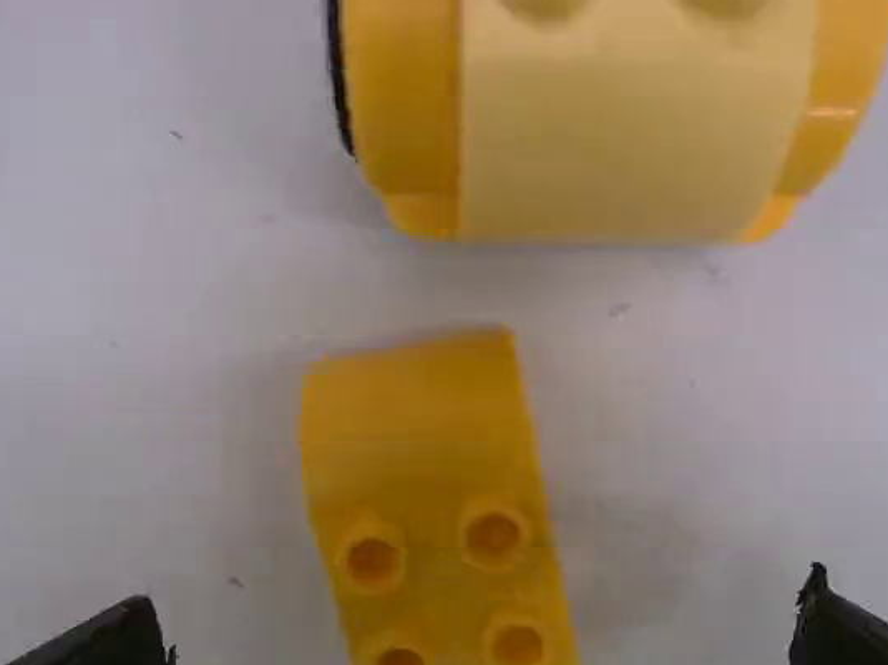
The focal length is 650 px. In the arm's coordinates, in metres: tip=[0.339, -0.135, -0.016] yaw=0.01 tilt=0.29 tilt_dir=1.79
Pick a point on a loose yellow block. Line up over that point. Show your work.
Loose yellow block: at (437, 528)
Going straight down, the gripper lands at: (479, 629)
Error right in the picture ≈ -0.005 m
Error up in the picture ≈ 0.018 m
Picture right, in the arm's axes = (cos(yaw), sin(yaw)) = (cos(0.01), sin(0.01)) = (1.000, 0.010)
Picture up, in the arm's axes = (-sin(yaw), cos(yaw)) = (-0.010, 1.000)
Move = error right · picture right + error up · picture up = -0.005 · (1.000, 0.010) + 0.018 · (-0.010, 1.000) = (-0.005, 0.018) m
Target = tip + move = (0.339, -0.135) + (-0.005, 0.018) = (0.334, -0.117) m
Length of the move = √((-0.005)² + 0.018²) = 0.019 m
Lined up before the move (within 0.02 m)? 0.019 < 0.02, so yes
